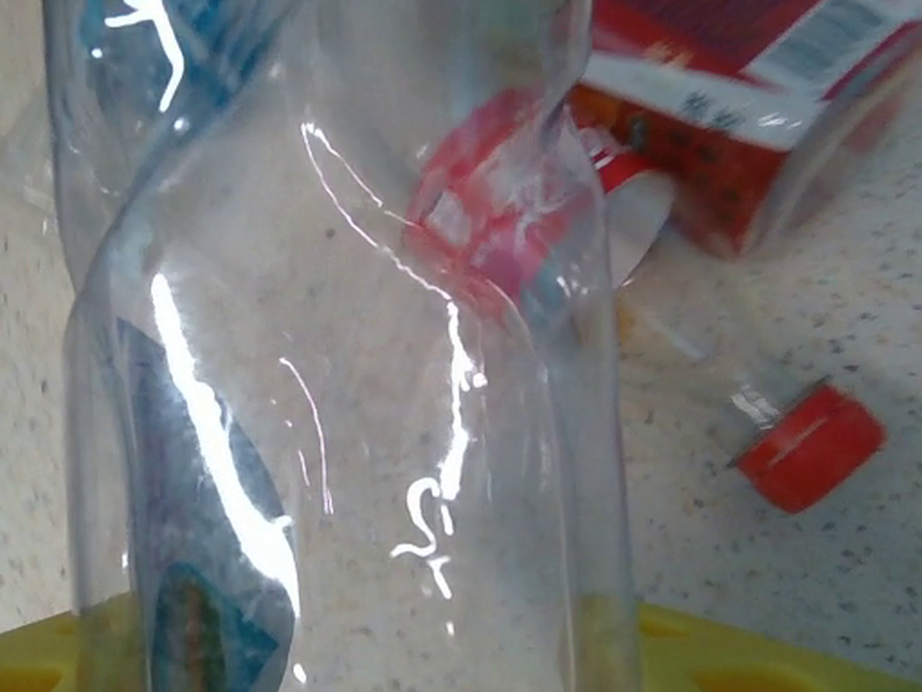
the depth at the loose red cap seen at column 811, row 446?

155 millimeters

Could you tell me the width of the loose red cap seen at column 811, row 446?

18 millimeters

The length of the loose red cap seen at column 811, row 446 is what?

29 millimeters

